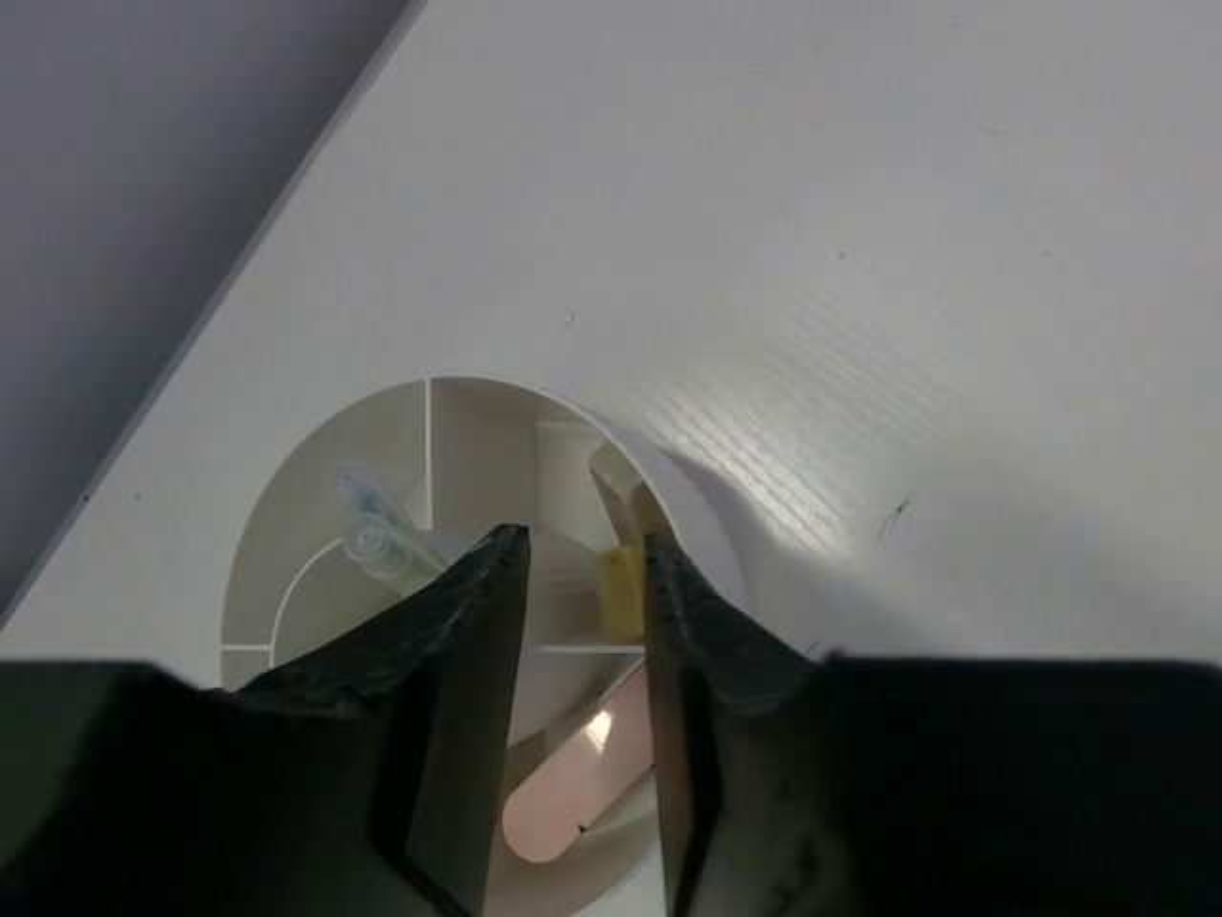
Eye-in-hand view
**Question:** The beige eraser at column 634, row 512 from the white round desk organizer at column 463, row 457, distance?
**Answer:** About 60mm

